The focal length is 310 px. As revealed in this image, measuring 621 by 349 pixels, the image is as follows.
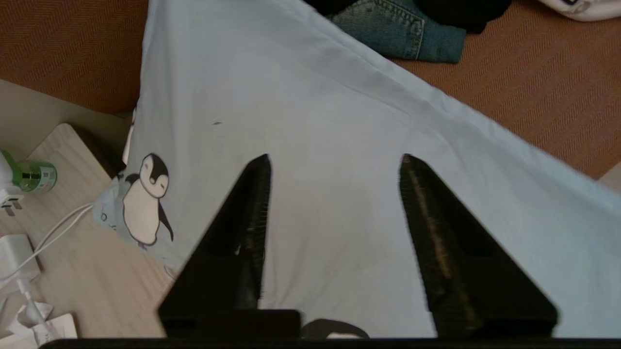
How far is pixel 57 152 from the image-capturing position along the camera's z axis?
48.0 centimetres

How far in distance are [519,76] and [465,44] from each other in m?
0.079

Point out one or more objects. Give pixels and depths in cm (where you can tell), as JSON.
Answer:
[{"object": "black-and-white penguin", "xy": [146, 198]}, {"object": "denim garment", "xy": [398, 29], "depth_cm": 40.1}, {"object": "green bottle", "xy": [29, 175], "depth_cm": 44.7}, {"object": "penguin pillow", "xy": [310, 121]}, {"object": "wooden bedside table", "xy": [73, 271], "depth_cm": 45.6}]

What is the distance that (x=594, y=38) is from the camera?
1.253 feet

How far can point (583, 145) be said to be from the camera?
372 millimetres

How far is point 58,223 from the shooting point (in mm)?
467

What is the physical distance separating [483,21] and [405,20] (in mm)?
97

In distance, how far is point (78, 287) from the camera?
0.452m

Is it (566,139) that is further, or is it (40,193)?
(40,193)

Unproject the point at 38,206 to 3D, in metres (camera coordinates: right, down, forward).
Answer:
(-0.415, 0.047, 0.477)

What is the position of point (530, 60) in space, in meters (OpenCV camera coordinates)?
(0.279, -0.146, 0.390)

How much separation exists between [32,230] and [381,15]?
23.34 inches

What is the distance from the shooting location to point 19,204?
482 millimetres

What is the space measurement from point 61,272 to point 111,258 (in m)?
0.079

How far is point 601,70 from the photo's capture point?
377 mm

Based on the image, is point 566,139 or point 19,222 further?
point 19,222

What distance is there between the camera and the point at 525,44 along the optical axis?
393mm
